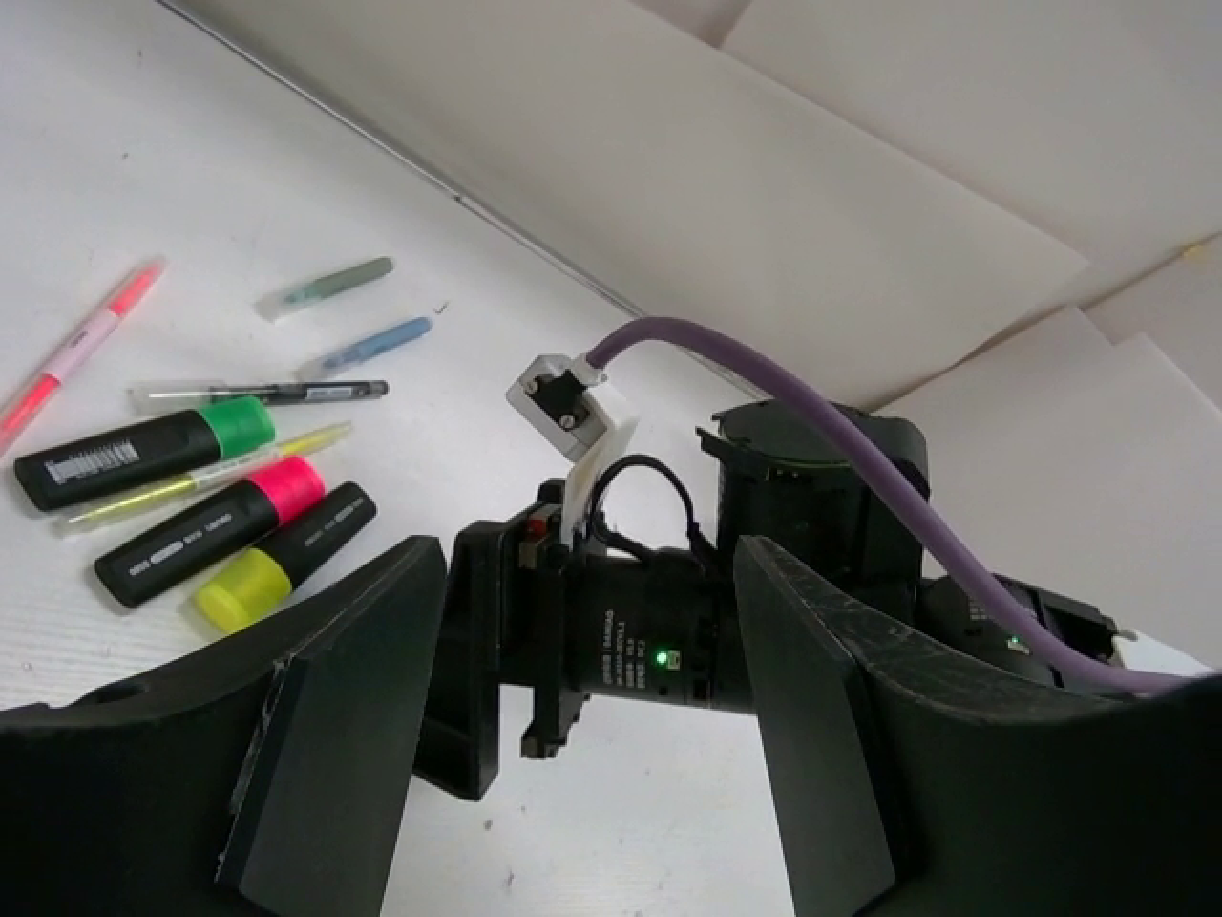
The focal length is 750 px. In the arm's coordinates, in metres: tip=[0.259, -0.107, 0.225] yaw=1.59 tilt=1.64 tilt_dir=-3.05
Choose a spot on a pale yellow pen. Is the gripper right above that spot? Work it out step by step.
Pale yellow pen: at (96, 514)
Spot straight below the gripper: (162, 828)
Gap right in the picture ~ -0.071 m
Gap up in the picture ~ 0.100 m
Picture right, in the arm's axes = (cos(yaw), sin(yaw)) = (cos(1.59), sin(1.59)) = (-0.019, 1.000)
Picture up, in the arm's axes = (-sin(yaw), cos(yaw)) = (-1.000, -0.019)
Move = gap right * picture right + gap up * picture up = -0.071 * (-0.019, 1.000) + 0.100 * (-1.000, -0.019) = (-0.099, -0.073) m
New position = tip + move = (0.259, -0.107) + (-0.099, -0.073) = (0.160, -0.180) m
Distance to move = sqrt((-0.099)**2 + (-0.073)**2) = 0.123 m
Lined up (within 0.02 m)? 0.123 >= 0.02, so no
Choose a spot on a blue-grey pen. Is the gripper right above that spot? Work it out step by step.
Blue-grey pen: at (363, 352)
Spot straight below the gripper: (162, 828)
Gap right in the picture ~ 0.002 m
Gap up in the picture ~ 0.272 m
Picture right, in the arm's axes = (cos(yaw), sin(yaw)) = (cos(1.59), sin(1.59)) = (-0.019, 1.000)
Picture up, in the arm's axes = (-sin(yaw), cos(yaw)) = (-1.000, -0.019)
Move = gap right * picture right + gap up * picture up = 0.002 * (-0.019, 1.000) + 0.272 * (-1.000, -0.019) = (-0.272, -0.003) m
New position = tip + move = (0.259, -0.107) + (-0.272, -0.003) = (-0.013, -0.110) m
Distance to move = sqrt((-0.272)**2 + (-0.003)**2) = 0.272 m
Lined up (within 0.02 m)? 0.272 >= 0.02, so no
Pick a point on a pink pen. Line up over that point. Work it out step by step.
Pink pen: at (86, 339)
Spot straight below the gripper: (162, 828)
Gap right in the picture ~ -0.112 m
Gap up in the picture ~ 0.179 m
Picture right, in the arm's axes = (cos(yaw), sin(yaw)) = (cos(1.59), sin(1.59)) = (-0.019, 1.000)
Picture up, in the arm's axes = (-sin(yaw), cos(yaw)) = (-1.000, -0.019)
Move = gap right * picture right + gap up * picture up = -0.112 * (-0.019, 1.000) + 0.179 * (-1.000, -0.019) = (-0.177, -0.115) m
New position = tip + move = (0.259, -0.107) + (-0.177, -0.115) = (0.082, -0.222) m
Distance to move = sqrt((-0.177)**2 + (-0.115)**2) = 0.211 m
Already lined up (within 0.02 m)? 0.211 >= 0.02, so no
